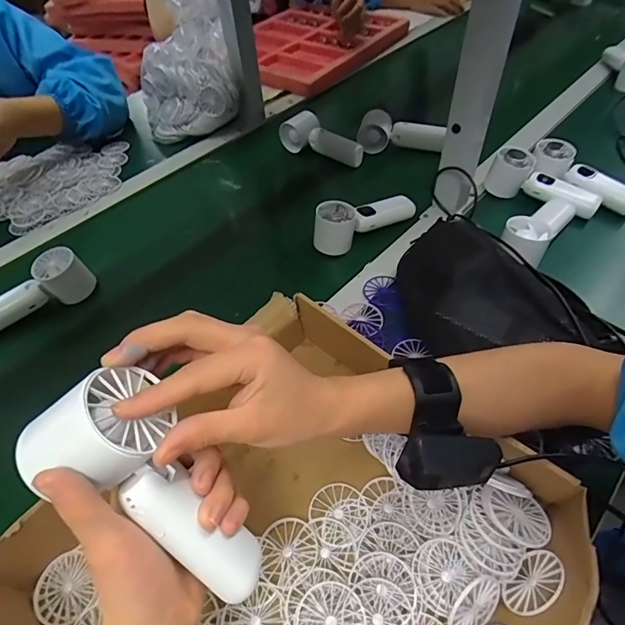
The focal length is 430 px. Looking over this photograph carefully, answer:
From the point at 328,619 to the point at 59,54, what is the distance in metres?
0.951

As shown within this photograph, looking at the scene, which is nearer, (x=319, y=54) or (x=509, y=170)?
(x=509, y=170)

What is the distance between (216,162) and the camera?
33.28 inches

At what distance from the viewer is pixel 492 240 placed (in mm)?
480

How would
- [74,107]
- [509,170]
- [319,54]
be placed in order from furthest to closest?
[319,54] → [74,107] → [509,170]

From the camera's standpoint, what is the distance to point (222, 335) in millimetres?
249

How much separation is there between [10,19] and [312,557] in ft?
3.156

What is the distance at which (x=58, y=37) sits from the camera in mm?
779

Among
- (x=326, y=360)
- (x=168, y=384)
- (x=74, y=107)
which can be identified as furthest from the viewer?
(x=74, y=107)

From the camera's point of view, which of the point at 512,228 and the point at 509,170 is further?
the point at 509,170

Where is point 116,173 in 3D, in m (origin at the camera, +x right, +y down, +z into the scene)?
(-0.347, -0.247, 0.757)

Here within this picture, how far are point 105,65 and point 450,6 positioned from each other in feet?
3.182

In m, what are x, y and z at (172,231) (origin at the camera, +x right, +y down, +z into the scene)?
(-0.260, -0.151, 0.794)

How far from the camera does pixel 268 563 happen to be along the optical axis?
0.351 m

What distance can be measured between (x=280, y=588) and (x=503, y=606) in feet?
0.548

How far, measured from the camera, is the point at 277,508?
383 millimetres

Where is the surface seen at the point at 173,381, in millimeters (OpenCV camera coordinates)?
(-72, 35, 221)

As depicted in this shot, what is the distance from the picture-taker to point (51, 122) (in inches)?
28.61

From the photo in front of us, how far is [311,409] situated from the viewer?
0.262m

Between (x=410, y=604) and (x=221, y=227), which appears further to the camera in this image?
(x=221, y=227)

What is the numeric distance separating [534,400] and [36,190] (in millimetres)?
790

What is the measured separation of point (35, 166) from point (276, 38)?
26.26 inches

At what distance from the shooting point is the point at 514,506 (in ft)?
1.149
